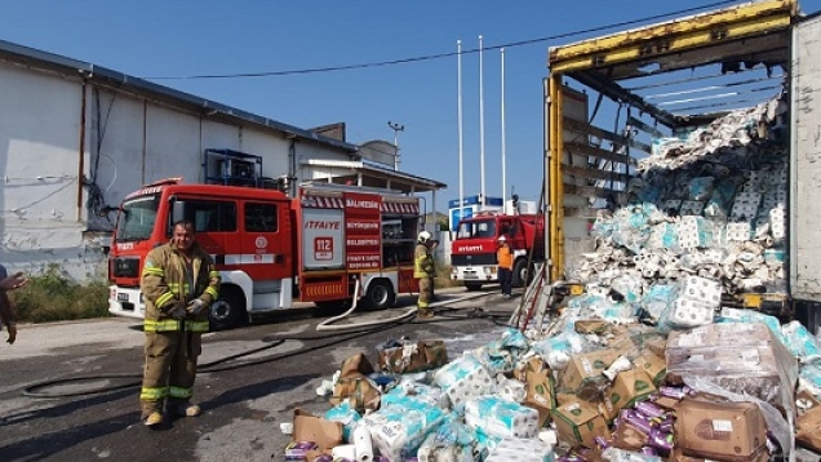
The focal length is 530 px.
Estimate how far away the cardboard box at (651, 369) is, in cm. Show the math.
Edge pixels: (636, 356), (663, 379)
Physical size ≈ 25.4 cm
Size in the image = √((663 − 636)² + (379 − 356)²) = 35 px
Distance from the camera = focal length × physical size / size in the image = 530 × 25.4 / 35 = 384.6 cm
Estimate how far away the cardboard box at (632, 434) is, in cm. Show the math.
Edge pixels: (612, 439), (648, 439)
Physical size ≈ 21.9 cm
Size in the image = 648 − 612 = 36 px
Distance from the camera = focal length × physical size / size in the image = 530 × 21.9 / 36 = 322.4 cm
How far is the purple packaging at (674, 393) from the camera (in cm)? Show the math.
Edge pixels: (658, 391), (689, 391)
Physical size ≈ 20.0 cm
Size in the image = 689 − 658 = 31 px
Distance from the camera = focal length × physical size / size in the image = 530 × 20.0 / 31 = 341.9 cm
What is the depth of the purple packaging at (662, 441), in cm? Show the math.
Edge pixels: (647, 436), (674, 444)
Physical size ≈ 16.5 cm
Size in the image = √((674 − 647)² + (444 − 436)²) = 28 px
Distance from the camera = focal length × physical size / size in the image = 530 × 16.5 / 28 = 312.3 cm
